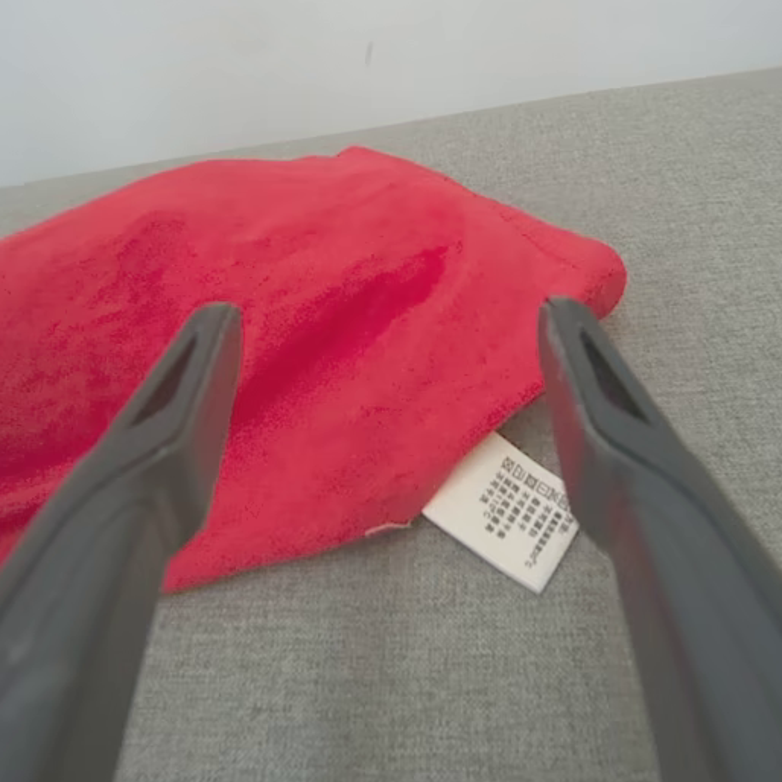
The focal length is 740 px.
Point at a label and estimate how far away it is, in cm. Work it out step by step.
Position in the image: (498, 507)
Opposite edges: (455, 470), (565, 552)
Apparent span = √((565 - 455)² + (552 - 470)²) = 137 px
True span ≈ 3.5 cm
Depth = focal length · true span / apparent span = 740 · 3.5 / 137 = 18.9 cm
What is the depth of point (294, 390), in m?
0.213
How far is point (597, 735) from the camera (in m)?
0.143
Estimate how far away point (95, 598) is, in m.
0.068
